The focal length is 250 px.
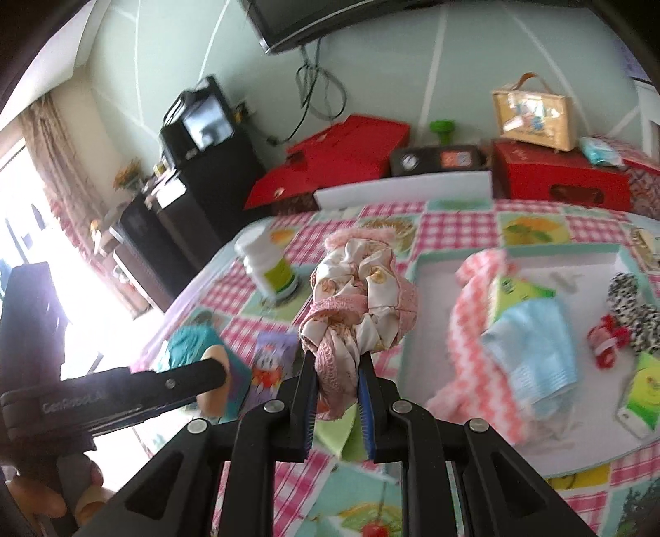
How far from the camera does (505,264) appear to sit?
0.643ft

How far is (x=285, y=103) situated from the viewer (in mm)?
712

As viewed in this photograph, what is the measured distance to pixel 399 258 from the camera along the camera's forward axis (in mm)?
338

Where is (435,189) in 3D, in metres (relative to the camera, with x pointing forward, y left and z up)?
(0.444, -0.200, 0.201)

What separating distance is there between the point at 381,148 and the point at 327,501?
0.61 m

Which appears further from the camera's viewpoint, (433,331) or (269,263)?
(269,263)

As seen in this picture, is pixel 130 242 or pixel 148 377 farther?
pixel 130 242

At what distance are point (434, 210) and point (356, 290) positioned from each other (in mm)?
339

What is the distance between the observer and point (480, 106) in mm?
476

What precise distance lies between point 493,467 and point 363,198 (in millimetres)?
556

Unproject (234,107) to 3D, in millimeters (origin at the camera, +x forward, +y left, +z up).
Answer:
(764, 404, 740)

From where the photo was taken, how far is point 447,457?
0.206 feet

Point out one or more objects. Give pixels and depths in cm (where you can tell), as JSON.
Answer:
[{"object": "small case", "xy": [534, 114]}, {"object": "table", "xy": [454, 215], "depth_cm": 36.1}]

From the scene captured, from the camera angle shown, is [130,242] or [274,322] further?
[130,242]

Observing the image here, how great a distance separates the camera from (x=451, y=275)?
0.891ft

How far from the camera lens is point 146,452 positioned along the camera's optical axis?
23.0 centimetres

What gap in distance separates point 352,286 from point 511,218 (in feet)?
1.09

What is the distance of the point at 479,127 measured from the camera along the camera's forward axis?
0.52 metres
